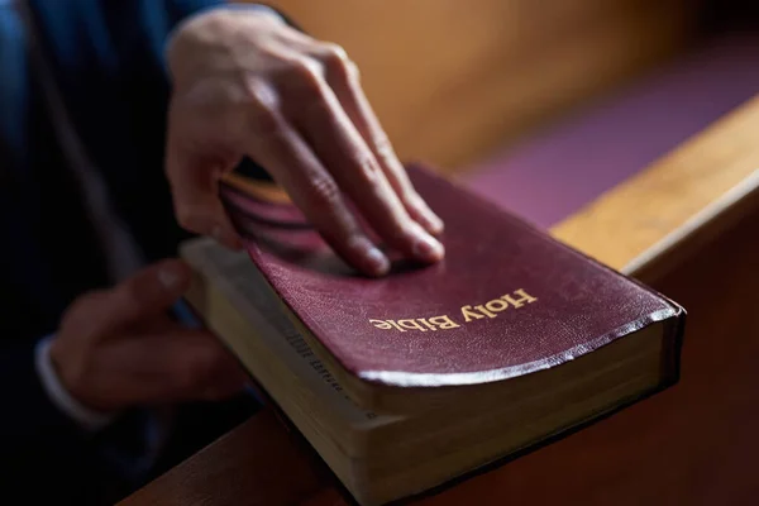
From the camera, how far is the dark red book cover at pixel (450, 299)?
about 499 mm
